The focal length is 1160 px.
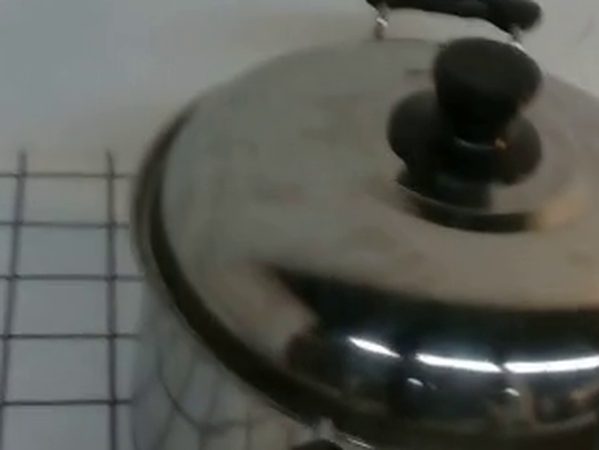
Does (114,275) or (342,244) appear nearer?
(342,244)

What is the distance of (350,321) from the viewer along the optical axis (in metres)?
0.367

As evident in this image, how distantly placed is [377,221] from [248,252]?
0.045 meters

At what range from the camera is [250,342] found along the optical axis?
379 mm

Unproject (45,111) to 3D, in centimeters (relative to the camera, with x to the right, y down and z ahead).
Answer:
(-14.1, -6.3, 63.7)

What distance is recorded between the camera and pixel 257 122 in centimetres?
45.0

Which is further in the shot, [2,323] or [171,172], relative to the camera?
[2,323]

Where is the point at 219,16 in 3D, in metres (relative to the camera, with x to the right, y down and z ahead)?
(-0.043, -0.112, 0.617)

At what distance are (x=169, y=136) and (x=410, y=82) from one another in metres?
0.103

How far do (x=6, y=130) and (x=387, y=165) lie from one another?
0.297 metres

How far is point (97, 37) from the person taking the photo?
2.009 ft

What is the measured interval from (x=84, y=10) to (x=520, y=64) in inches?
10.64

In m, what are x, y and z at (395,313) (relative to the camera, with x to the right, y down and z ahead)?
(0.030, 0.028, 0.367)

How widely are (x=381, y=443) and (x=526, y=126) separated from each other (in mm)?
139

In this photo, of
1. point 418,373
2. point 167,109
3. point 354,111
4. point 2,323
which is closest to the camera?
point 418,373

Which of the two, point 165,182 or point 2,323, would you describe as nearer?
point 165,182

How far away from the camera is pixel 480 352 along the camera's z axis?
36.2 cm

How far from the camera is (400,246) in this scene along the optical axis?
1.268 ft

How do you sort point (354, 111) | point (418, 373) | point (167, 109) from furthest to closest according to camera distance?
1. point (167, 109)
2. point (354, 111)
3. point (418, 373)

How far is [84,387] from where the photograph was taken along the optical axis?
1.732ft

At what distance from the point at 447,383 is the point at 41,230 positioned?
0.307m

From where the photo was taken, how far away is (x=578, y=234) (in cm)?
40.2

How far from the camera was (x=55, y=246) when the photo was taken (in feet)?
1.957
